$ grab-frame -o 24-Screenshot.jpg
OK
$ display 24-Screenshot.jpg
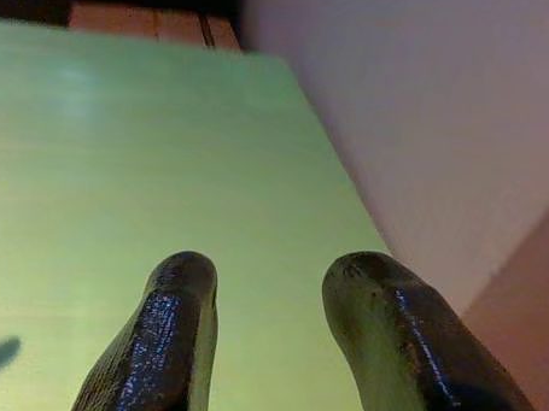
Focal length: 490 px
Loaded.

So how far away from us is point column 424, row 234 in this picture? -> Close to 418 millimeters.
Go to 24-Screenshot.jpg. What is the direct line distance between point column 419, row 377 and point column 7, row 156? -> It's about 391 millimeters.
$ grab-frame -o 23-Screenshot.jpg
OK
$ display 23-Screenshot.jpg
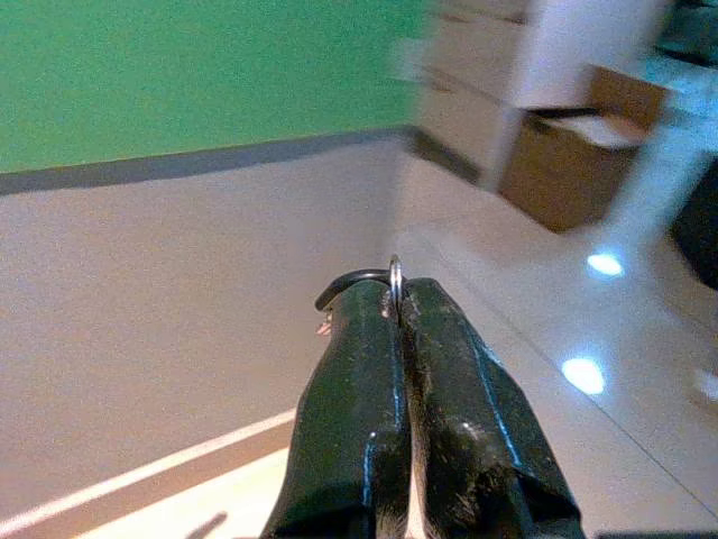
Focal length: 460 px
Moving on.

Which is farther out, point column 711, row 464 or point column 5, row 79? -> Farther: point column 711, row 464
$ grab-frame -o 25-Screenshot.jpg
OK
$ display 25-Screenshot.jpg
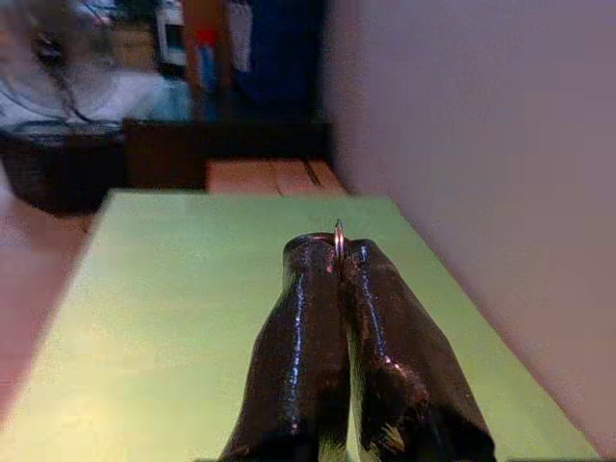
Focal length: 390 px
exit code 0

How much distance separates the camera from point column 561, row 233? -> Somewhere near 326 millimeters.
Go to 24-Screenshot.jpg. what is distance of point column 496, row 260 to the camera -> It's about 343 millimeters away.
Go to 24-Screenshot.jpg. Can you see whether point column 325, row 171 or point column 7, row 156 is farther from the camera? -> Point column 325, row 171 lies farther out.
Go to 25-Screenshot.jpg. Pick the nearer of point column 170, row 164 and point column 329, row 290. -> It looks like point column 329, row 290 is nearer.
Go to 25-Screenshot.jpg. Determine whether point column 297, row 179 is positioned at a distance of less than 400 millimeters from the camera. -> nope
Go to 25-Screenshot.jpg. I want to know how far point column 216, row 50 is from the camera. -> Around 1102 millimeters.
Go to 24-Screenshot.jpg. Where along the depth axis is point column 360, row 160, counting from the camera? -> Roughly 517 millimeters from the viewpoint.
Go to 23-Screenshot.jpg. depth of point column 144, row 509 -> About 741 millimeters.
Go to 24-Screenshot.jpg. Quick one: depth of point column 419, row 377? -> Approximately 64 millimeters.
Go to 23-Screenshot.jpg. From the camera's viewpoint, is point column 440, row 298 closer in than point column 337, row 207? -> yep
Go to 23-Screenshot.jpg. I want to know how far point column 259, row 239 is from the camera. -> 551 millimeters or so.
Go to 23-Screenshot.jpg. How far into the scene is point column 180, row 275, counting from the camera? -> Around 532 millimeters.
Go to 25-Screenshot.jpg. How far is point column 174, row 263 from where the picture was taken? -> Close to 445 millimeters.
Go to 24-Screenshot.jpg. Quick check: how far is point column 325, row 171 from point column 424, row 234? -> ~108 millimeters
